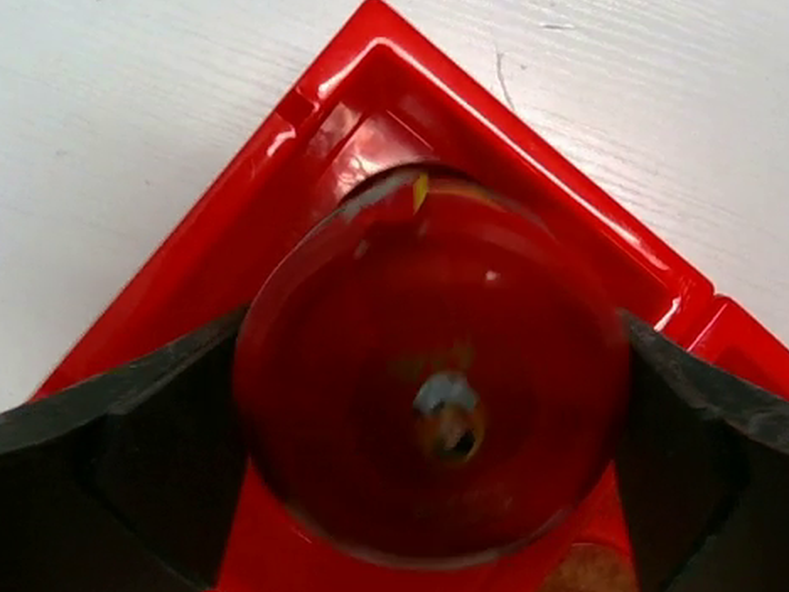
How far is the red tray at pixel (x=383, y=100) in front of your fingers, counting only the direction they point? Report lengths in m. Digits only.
0.059
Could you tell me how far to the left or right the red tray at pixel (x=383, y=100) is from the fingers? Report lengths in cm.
left: 1.4
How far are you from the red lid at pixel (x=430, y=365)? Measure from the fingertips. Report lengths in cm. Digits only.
5.1
